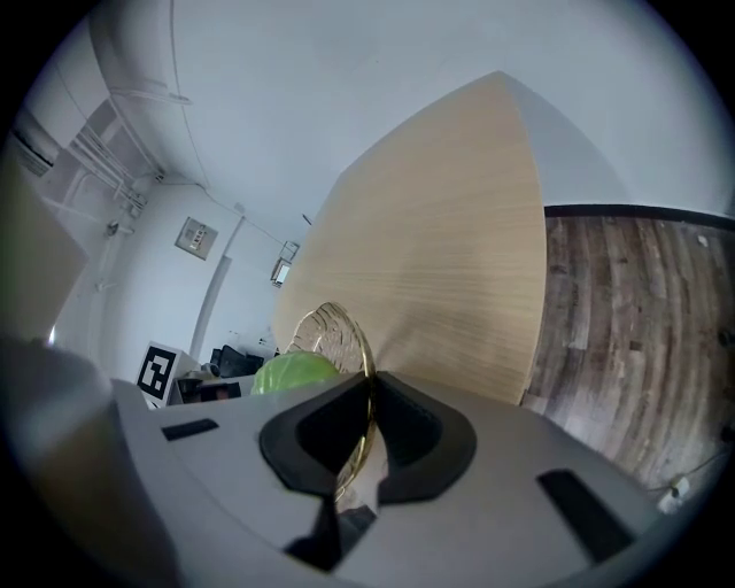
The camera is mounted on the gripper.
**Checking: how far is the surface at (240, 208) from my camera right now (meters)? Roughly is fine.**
2.0

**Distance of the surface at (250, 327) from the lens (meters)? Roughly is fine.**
2.5

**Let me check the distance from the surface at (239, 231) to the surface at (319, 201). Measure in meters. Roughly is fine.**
1.8

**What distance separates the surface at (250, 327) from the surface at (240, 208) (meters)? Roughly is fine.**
1.9

